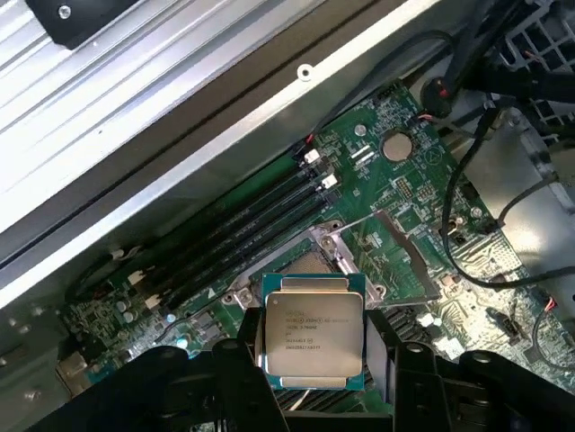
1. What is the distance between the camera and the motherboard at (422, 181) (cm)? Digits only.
25.2
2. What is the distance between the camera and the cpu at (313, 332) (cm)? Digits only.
14.1
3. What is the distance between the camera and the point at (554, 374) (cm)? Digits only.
25.4
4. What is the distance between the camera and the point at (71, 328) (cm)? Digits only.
26.3
